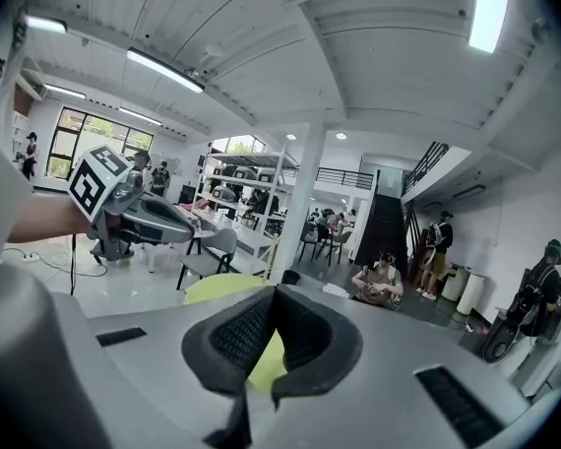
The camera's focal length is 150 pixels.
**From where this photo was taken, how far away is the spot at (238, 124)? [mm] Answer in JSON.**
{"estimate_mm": 3058}

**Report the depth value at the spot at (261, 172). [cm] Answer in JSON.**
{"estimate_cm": 227.1}

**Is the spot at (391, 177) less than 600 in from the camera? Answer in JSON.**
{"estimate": true}

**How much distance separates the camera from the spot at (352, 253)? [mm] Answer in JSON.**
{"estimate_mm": 3652}

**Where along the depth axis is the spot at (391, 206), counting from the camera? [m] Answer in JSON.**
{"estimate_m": 5.155}

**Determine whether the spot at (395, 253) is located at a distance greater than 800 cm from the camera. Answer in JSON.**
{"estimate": false}

